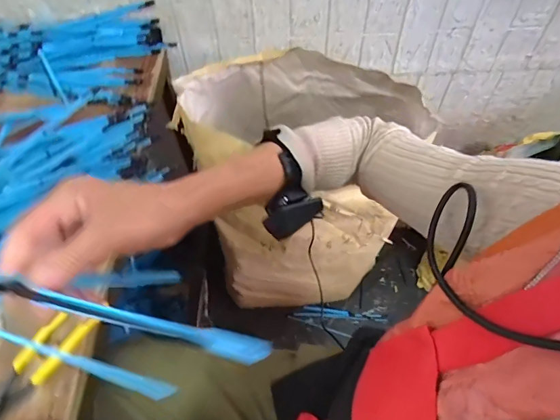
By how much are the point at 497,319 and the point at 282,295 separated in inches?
36.37

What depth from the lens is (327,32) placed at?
2.781ft

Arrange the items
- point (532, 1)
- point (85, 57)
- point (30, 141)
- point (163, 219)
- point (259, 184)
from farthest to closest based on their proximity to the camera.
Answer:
point (85, 57), point (532, 1), point (30, 141), point (259, 184), point (163, 219)

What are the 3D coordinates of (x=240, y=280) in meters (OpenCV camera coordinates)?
(-0.109, 0.191, 1.055)

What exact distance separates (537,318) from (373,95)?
0.63 metres

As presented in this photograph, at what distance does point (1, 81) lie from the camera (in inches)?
30.17

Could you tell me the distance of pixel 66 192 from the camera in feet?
0.84

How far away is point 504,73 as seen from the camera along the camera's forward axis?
85.7 cm

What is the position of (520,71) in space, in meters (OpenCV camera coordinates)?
(0.528, -0.304, 0.852)

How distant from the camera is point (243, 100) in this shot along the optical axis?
0.90 metres

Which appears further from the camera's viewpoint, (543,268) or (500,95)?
(500,95)

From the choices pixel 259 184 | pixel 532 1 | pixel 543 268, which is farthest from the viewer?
pixel 532 1

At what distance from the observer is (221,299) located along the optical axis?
1.29m

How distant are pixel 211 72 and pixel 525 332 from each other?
74.7 cm

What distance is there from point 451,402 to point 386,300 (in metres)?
1.15

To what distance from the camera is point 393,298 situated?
132.5 cm

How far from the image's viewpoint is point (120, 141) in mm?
630

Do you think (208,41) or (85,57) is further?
(208,41)

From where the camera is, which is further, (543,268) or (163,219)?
(163,219)

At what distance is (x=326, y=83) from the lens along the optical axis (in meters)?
0.80

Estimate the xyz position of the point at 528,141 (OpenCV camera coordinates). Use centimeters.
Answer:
(54.5, -14.9, 85.2)

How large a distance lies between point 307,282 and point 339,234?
0.28 meters

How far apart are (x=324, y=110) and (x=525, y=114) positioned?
513 mm
